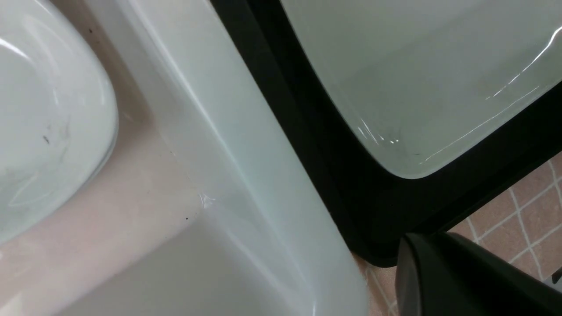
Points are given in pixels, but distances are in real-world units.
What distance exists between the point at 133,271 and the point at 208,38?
18.5cm

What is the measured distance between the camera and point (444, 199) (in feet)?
1.030

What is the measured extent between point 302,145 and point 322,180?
0.029 m

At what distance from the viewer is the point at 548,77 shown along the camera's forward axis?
320 millimetres

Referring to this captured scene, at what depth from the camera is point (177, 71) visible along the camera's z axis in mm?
112

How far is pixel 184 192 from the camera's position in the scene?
25.4 centimetres

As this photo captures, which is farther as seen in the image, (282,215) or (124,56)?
(124,56)

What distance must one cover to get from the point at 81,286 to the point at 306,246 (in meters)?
0.184

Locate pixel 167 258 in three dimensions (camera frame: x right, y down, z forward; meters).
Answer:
(-0.073, 0.060, 0.250)

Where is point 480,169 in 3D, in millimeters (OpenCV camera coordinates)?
(159, 5, 321)

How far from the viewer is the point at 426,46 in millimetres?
292

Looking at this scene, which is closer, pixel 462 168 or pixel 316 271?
pixel 316 271

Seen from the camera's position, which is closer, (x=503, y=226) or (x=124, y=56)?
(x=124, y=56)

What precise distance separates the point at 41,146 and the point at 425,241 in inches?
7.58

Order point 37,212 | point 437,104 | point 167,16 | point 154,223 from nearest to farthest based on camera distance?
point 167,16 < point 37,212 < point 154,223 < point 437,104

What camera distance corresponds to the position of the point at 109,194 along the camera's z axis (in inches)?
9.46

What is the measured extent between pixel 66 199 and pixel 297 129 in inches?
5.37

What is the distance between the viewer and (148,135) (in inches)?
9.50

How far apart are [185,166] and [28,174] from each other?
8.3 cm

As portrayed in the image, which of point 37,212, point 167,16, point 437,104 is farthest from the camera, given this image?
point 437,104

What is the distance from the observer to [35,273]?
23.5 cm

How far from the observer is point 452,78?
0.301 meters

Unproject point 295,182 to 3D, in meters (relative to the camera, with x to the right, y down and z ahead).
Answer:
(0.004, 0.006, 0.125)
